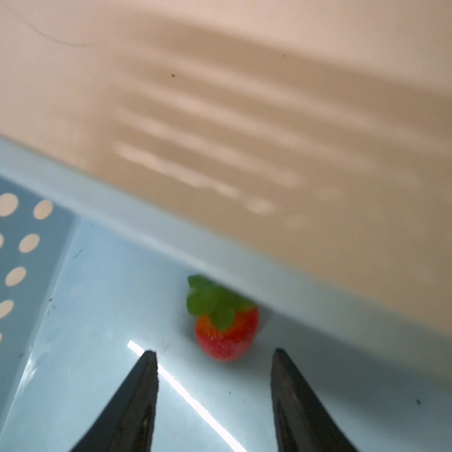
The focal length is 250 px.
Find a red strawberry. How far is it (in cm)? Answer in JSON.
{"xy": [227, 324], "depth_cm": 10.1}
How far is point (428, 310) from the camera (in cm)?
10.1
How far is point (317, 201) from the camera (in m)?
0.11
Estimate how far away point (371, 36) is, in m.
0.11
